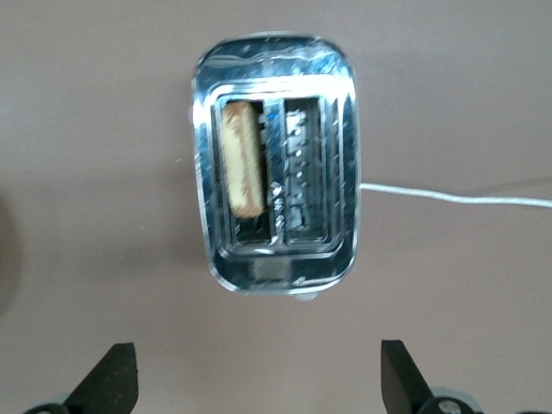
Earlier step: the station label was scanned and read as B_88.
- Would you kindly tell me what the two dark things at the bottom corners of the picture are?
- The gripper's fingers
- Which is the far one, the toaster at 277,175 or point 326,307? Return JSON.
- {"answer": "point 326,307"}
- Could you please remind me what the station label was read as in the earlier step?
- The station label was read as B_88.
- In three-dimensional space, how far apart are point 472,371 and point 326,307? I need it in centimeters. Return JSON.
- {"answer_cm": 25.5}
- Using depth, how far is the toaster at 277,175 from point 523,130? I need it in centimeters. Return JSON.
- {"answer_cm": 38.0}
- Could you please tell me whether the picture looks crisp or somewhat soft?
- The picture looks somewhat soft, with fine details slightly blurred.
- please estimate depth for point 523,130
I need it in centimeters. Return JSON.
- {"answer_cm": 55.5}
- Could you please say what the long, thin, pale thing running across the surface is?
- It is a power cord.
